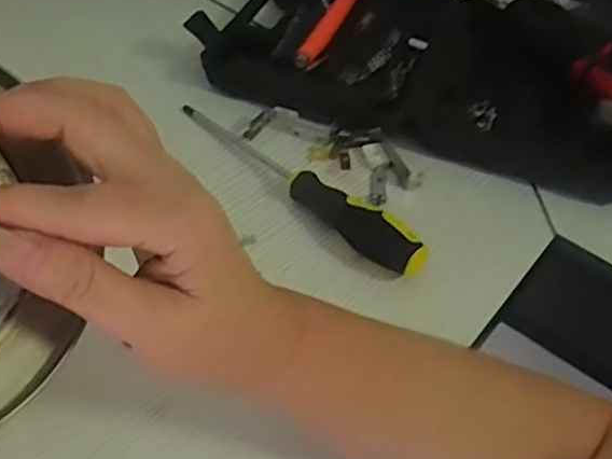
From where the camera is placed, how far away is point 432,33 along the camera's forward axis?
0.587m

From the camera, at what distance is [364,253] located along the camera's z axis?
0.422m

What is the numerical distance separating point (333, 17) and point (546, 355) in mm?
347

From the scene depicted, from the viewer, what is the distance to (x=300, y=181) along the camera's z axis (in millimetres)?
452

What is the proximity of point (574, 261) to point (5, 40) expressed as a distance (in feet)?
1.679

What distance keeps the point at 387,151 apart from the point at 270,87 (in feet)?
0.354

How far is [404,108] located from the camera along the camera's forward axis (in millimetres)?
497

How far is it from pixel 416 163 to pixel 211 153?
15.1 cm

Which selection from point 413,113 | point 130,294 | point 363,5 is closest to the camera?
point 130,294

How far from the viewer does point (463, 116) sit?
1.745ft

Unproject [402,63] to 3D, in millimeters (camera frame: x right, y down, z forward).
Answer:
(81, -140, 560)

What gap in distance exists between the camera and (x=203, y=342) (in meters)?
0.232

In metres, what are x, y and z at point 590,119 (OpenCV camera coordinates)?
(0.220, -0.085, 0.508)

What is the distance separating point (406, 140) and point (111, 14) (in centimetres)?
30.7

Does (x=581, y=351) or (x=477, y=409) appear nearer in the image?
(x=477, y=409)

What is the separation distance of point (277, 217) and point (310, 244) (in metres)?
0.031

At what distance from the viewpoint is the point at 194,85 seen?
1.769 ft

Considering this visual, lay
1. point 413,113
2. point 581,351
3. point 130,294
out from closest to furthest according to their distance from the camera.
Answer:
point 130,294 < point 413,113 < point 581,351

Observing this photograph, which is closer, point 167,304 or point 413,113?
point 167,304

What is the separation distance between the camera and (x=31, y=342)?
0.244 metres

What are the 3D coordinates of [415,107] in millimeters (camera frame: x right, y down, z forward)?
(82, -91, 497)

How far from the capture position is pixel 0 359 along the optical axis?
0.779 ft
